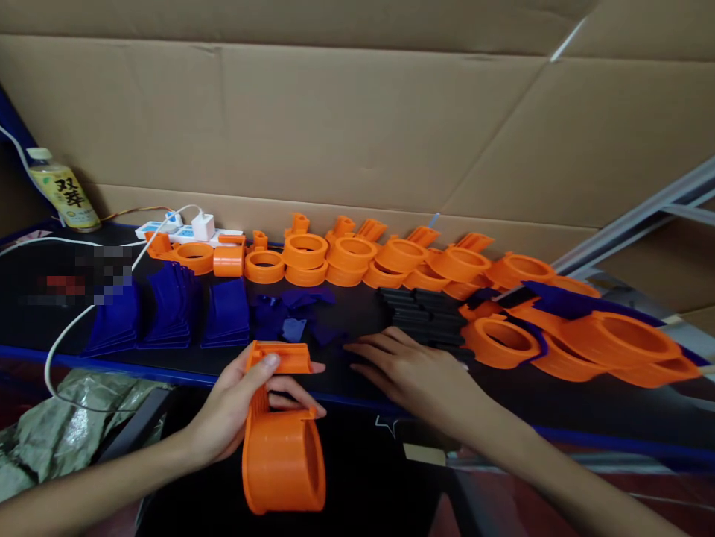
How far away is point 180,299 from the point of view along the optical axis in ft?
0.823

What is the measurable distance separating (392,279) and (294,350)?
0.292 m

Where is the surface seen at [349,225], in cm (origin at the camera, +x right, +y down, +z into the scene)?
(-1.6, -11.0, 48.6)

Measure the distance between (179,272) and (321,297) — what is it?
0.747ft

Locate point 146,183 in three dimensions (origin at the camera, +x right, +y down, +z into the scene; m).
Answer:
(-0.391, -0.218, 0.350)

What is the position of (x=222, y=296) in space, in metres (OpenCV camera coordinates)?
(-0.200, 0.060, 0.327)

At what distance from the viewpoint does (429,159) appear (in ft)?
1.506

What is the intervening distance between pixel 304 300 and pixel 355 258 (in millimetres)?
135

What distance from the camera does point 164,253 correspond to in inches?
14.71

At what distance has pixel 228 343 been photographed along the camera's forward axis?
0.271m

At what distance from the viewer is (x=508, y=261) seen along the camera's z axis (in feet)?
1.767

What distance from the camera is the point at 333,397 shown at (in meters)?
0.375

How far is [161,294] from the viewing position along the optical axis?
0.885 ft

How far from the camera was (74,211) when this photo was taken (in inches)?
12.29

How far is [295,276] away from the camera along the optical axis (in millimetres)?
432

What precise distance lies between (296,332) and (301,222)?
0.265 meters

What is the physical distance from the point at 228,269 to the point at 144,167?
302mm
